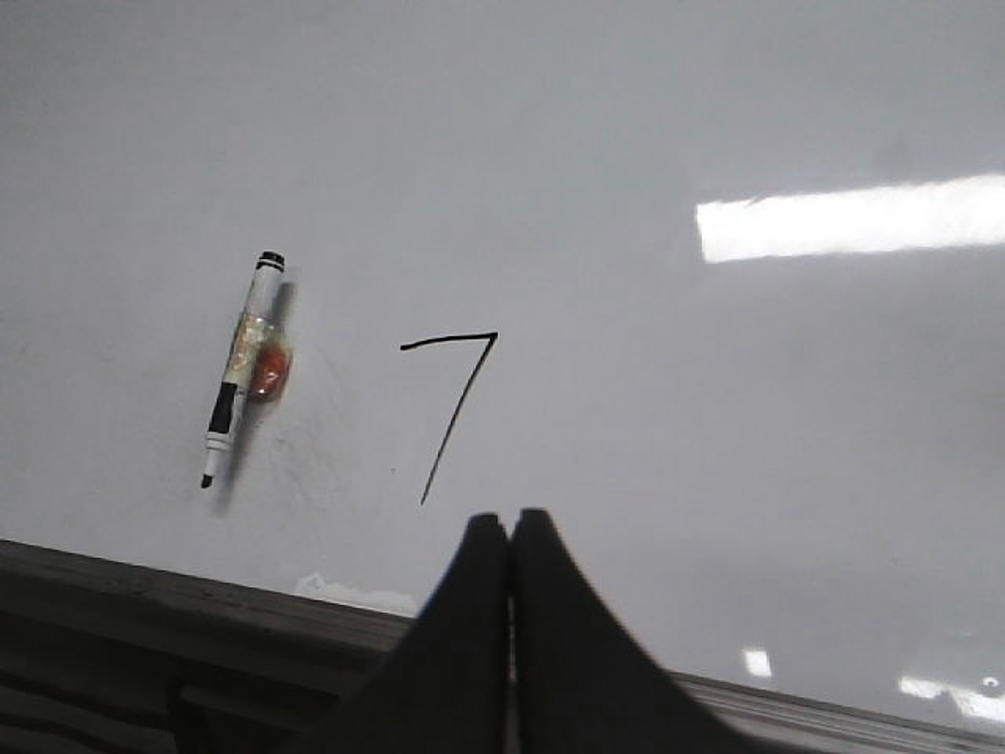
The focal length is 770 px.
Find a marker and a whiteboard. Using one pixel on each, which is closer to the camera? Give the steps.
Marker: at (253, 325), depth ≈ 43.3 cm
Whiteboard: at (759, 443), depth ≈ 32.8 cm
Compare the depths: 32.8 < 43.3
Closer to the camera: whiteboard
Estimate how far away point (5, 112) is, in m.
0.664
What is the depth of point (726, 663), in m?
0.306
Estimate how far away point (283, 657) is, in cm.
40.9
